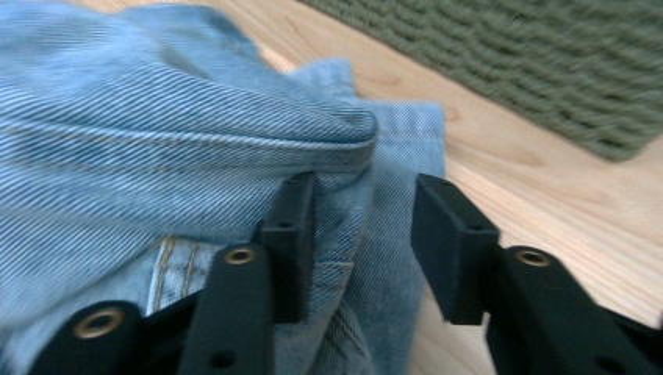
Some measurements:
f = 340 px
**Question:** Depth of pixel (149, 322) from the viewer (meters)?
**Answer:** The camera is 0.061 m from pixel (149, 322).

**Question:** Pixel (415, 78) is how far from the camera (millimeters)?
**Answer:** 211 mm.

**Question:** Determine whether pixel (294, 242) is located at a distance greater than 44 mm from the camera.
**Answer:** Yes

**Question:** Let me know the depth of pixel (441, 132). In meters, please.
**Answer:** It's roughly 0.184 m from the lens.

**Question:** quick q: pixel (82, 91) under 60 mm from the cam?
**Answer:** No

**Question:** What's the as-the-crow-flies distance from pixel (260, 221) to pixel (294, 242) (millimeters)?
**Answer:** ~23 mm

